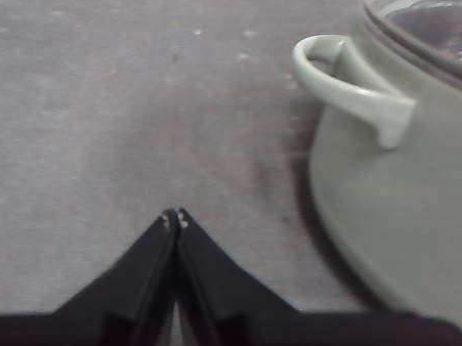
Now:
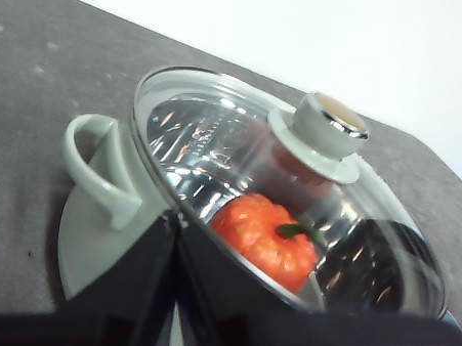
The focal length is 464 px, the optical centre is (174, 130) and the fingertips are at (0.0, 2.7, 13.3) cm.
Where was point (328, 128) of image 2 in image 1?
out of view
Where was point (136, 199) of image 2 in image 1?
[406, 100]
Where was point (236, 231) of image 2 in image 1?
out of view
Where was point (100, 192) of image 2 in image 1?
[357, 101]
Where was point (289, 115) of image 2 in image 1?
out of view
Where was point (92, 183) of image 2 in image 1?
[343, 93]
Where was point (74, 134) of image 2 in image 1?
[304, 55]
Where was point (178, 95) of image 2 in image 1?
[419, 3]
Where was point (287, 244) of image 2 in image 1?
out of view
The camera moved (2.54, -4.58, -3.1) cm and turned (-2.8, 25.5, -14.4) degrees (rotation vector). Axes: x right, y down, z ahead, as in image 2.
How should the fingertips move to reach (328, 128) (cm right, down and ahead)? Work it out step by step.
Same point in image 1: out of view, so can't triangulate
Estimated depth: about 27.8 cm
Right of the camera = (x - centre x) * depth / focal length = (328 - 174) * 27.8 / 464 = 9.2 cm
Down from the camera = (y - centre y) * depth / focal length = (128 - 130) * 27.8 / 464 = -0.1 cm
Offset = (right, down, depth) - fingertips = (9.2, -0.1, 27.8) - (0.0, 2.7, 13.3) = (9.2, -2.8, 14.5) cm
Between the fingers? no
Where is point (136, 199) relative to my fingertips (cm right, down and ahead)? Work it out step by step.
Same point in image 1: (406, 100)
Lens distortion: small
With the camera's turn undone = (406, 100) rotated by (2.8, -25.5, 14.4) degrees = (188, 110)
Parallax in y = 110 - 199 = -89 px
Pixels from centre = 110 - 130 = -20 px
Depth = (focal length * move down - pixels from centre * move ahead) / parallax = (464 * (-4.58) - (-20) * (-3.1)) / (-89) = (-2125.12 - 62) / (-89) = -2187.12 / (-89) = 24.6 cm
Right of the camera = (x - centre x) * depth / focal length = (136 - 174) * 24.6 / 464 = -2.0 cm
Down from the camera = (y - centre y) * depth / focal length = (199 - 130) * 24.6 / 464 = 3.7 cm
Offset = (right, down, depth) - fingertips = (-2.0, 3.7, 24.6) - (0.0, 2.7, 13.3) = (-2.0, 1.0, 11.3) cm
Between the fingers? no
